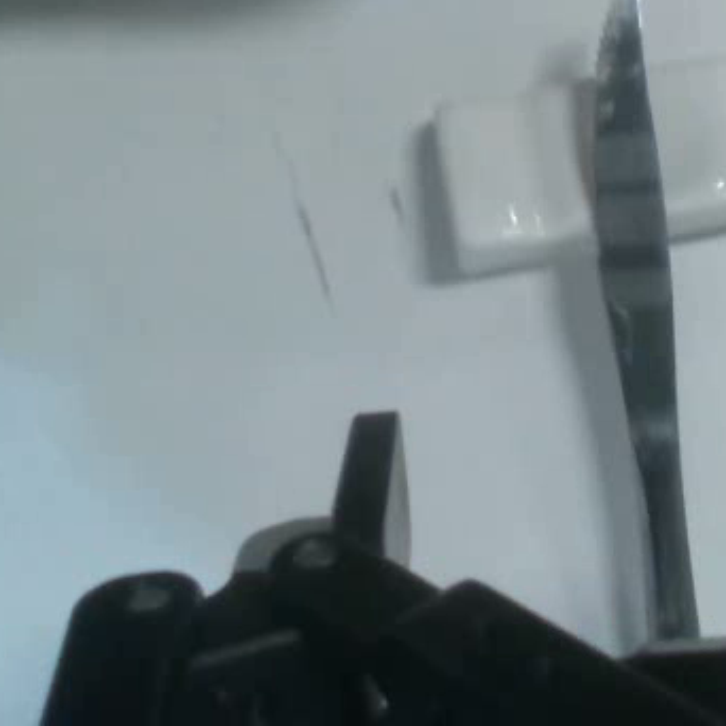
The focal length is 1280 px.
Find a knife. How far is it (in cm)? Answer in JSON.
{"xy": [627, 175], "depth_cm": 29.9}
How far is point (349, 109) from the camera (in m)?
0.324
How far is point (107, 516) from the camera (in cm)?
29.6
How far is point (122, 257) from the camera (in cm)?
31.2
